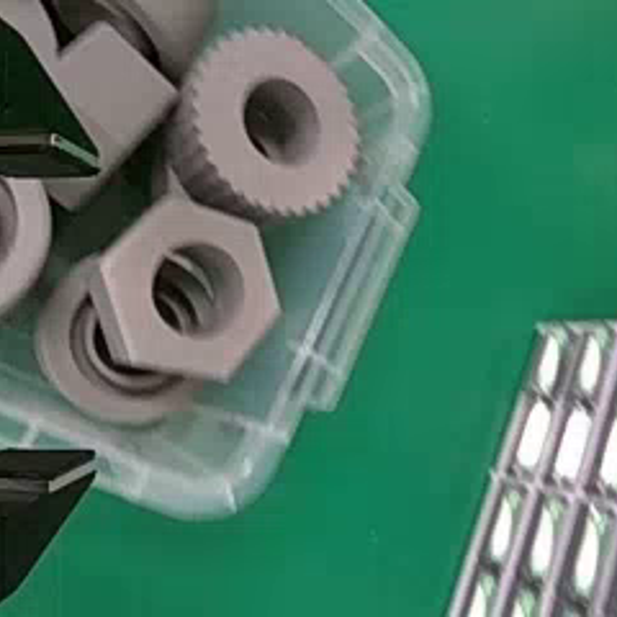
> To reach the gray hex nut at pixel x=183, y=230, which vertical direction in the picture must the gray gear at pixel x=266, y=132 travel?
down
> Considering the gripper fingers open to 10 inches, is the gray gear at pixel x=266, y=132 too wide to fit between them? (yes/no)
no
> Which way sideways should the gray hex nut at pixel x=183, y=230 move so that it sits halfway across the photo horizontally?
right
